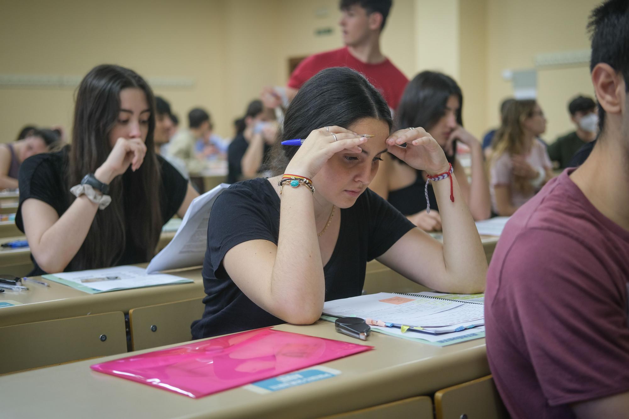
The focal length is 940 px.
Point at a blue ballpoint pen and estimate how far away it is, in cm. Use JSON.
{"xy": [302, 141], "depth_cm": 152.6}
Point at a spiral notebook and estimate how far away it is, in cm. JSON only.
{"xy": [414, 310], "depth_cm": 143.7}
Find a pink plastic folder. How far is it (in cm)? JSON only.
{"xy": [228, 360], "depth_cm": 123.7}
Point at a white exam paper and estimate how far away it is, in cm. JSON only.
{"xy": [124, 275], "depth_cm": 182.2}
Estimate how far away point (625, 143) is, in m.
1.176
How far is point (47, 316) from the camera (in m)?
1.584
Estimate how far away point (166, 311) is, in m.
1.707
